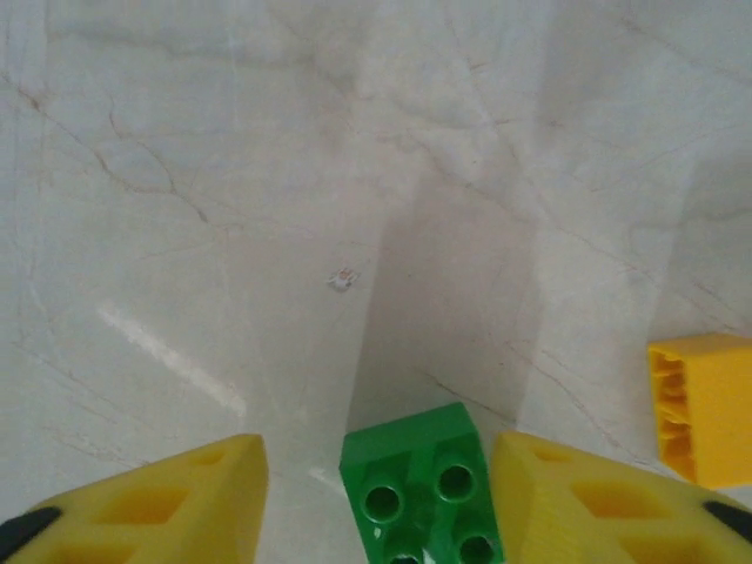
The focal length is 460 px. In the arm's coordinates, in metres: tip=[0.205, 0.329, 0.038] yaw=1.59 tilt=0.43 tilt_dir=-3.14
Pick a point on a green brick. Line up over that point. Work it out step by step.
Green brick: pixel (417, 495)
Where the gripper would land: (377, 436)
Offset right in the picture ≈ 0.009 m
Offset up in the picture ≈ -0.011 m
Picture right, in the arm's axes = (cos(yaw), sin(yaw)) = (cos(1.59), sin(1.59)) = (-0.019, 1.000)
Picture up, in the arm's axes = (-sin(yaw), cos(yaw)) = (-1.000, -0.019)
Move = offset right · picture right + offset up · picture up = 0.009 · (-0.019, 1.000) + (-0.011) · (-1.000, -0.019) = (0.011, 0.009) m
Goal = tip + move = (0.205, 0.329) + (0.011, 0.009) = (0.216, 0.338) m
Length of the move = √(0.011² + 0.009²) = 0.014 m
Lined up already (within 0.02 m)? 0.014 < 0.02, so yes
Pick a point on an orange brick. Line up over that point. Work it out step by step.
Orange brick: pixel (702, 405)
Where the gripper would land: (377, 436)
Offset right in the picture ≈ 0.072 m
Offset up in the picture ≈ 0.007 m
Picture right, in the arm's axes = (cos(yaw), sin(yaw)) = (cos(1.59), sin(1.59)) = (-0.019, 1.000)
Picture up, in the arm's axes = (-sin(yaw), cos(yaw)) = (-1.000, -0.019)
Move = offset right · picture right + offset up · picture up = 0.072 · (-0.019, 1.000) + 0.007 · (-1.000, -0.019) = (-0.008, 0.072) m
Goal = tip + move = (0.205, 0.329) + (-0.008, 0.072) = (0.197, 0.401) m
Length of the move = √((-0.008)² + 0.072²) = 0.072 m
Lined up already (within 0.02 m)? 0.072 ≥ 0.02, so no
